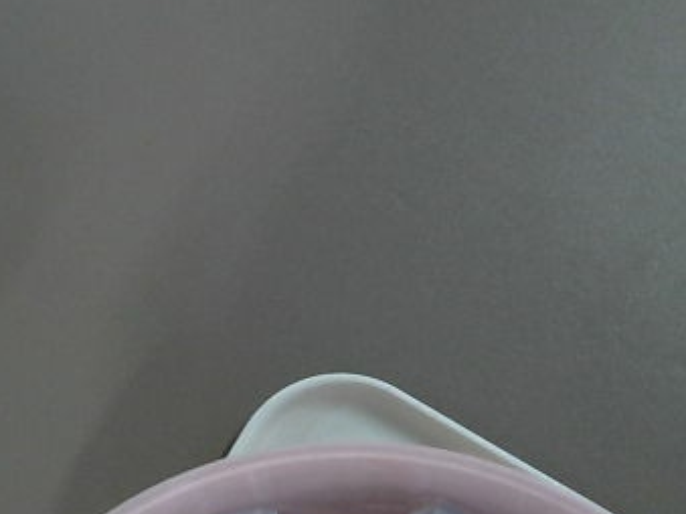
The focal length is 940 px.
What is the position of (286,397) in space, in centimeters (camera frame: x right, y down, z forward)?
(-1.8, 4.5, 29.4)

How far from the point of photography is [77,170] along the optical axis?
32.4 centimetres

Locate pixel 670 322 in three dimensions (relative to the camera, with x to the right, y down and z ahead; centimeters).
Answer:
(10.5, 2.2, 31.4)

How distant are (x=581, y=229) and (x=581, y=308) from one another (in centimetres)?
2.7

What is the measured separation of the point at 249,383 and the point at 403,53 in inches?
5.03

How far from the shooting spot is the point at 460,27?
0.34 meters

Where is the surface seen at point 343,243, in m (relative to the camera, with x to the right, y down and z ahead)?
(0.000, -0.004, 0.319)

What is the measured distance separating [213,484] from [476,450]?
116 millimetres

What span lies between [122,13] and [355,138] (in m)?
0.10

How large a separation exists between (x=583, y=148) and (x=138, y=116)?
15.4 cm

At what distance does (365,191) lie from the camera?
32.4 centimetres

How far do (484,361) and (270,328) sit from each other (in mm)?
71

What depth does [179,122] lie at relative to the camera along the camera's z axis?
0.33 meters

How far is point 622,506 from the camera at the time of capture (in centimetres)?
29.9

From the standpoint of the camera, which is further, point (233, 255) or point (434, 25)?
point (434, 25)

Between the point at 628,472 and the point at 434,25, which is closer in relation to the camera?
the point at 628,472

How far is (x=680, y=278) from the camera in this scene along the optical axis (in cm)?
31.8

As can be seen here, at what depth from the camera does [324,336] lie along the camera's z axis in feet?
1.02

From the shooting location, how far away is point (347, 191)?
1.062 ft

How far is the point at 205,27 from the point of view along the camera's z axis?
0.34 m

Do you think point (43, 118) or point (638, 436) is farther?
point (43, 118)
